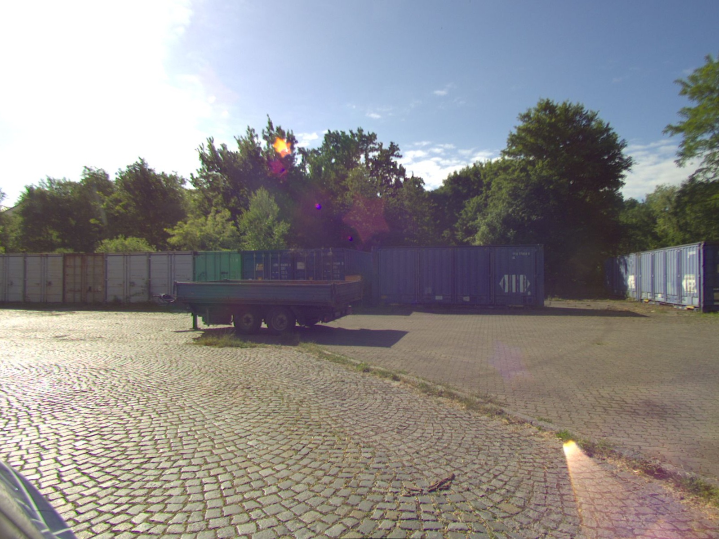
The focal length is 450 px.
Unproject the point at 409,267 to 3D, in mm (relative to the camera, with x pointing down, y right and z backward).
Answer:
(-66, 2150, -19055)

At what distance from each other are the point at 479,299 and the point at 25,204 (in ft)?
177

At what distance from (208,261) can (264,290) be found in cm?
1020

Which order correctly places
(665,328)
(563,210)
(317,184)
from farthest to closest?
(317,184) > (563,210) > (665,328)

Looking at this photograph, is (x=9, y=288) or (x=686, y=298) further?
(x=9, y=288)

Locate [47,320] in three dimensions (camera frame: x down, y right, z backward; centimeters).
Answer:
(176, -1112, -1662)

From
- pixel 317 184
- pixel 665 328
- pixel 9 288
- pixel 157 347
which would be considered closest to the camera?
pixel 157 347

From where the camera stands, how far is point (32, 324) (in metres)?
15.6

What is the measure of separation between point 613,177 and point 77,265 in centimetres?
3335

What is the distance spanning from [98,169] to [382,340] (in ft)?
171

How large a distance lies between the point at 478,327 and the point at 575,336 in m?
2.65

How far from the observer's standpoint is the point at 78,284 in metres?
22.9

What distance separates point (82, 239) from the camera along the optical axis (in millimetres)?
50013

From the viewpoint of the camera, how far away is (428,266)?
1884 cm

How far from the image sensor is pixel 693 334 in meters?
9.92

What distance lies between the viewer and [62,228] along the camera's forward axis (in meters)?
49.0

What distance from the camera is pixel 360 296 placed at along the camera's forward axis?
44.3 feet

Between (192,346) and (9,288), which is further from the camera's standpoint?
(9,288)

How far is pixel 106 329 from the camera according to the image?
45.4 feet

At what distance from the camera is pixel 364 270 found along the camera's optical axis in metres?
22.4

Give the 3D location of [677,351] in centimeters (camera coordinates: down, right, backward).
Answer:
(151, 604, -822)

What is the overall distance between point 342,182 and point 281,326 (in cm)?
3361
